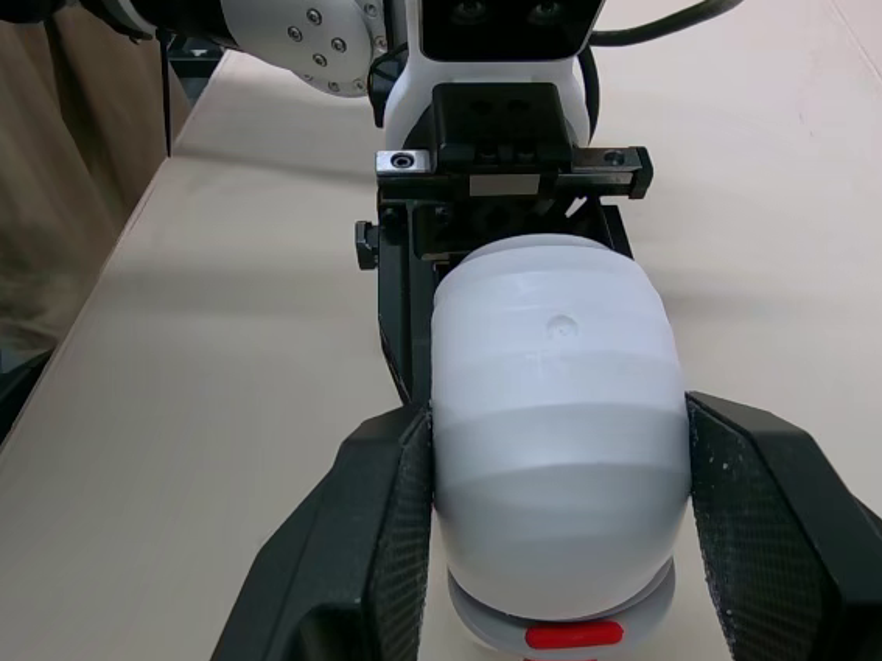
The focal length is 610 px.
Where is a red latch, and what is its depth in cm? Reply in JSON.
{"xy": [563, 636], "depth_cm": 9.4}
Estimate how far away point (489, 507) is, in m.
0.09
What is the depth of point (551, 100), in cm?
17.0
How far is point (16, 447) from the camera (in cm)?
20.0
